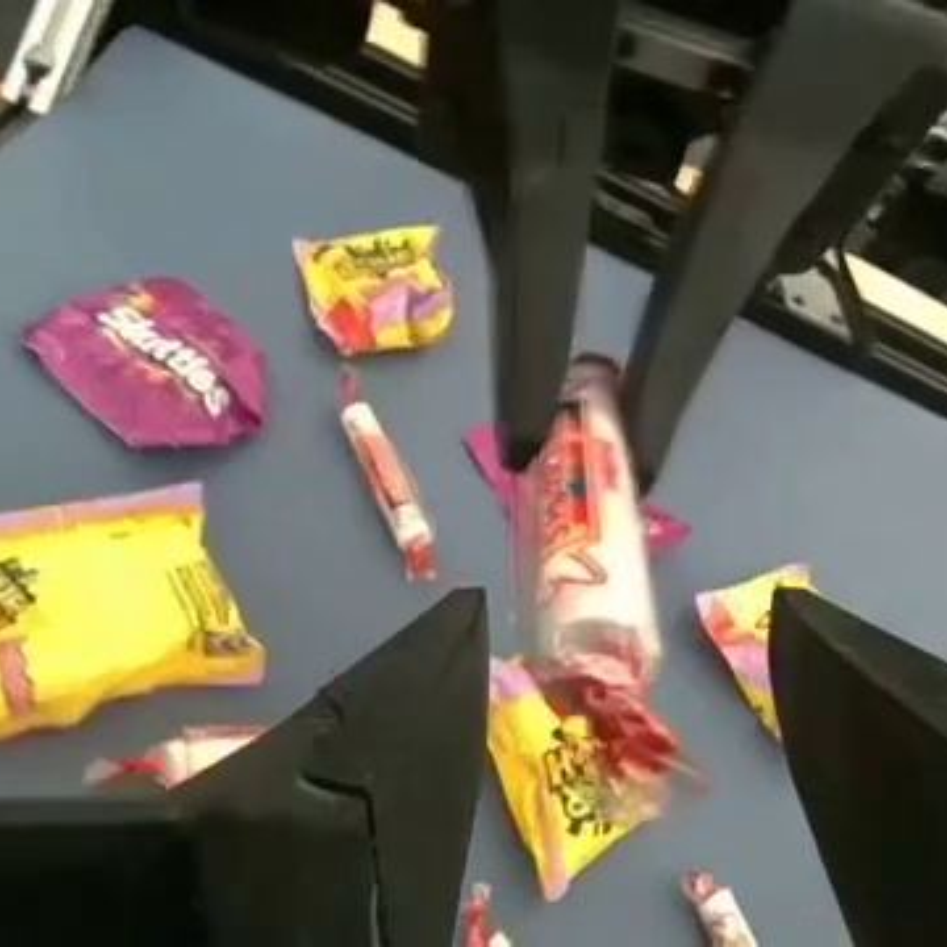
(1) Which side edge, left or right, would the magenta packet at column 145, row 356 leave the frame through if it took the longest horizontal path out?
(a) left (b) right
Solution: b
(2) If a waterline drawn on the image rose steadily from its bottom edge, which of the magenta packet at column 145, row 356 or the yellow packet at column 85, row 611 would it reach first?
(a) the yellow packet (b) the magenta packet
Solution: a
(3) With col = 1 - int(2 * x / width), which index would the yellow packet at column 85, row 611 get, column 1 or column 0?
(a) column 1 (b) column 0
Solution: a
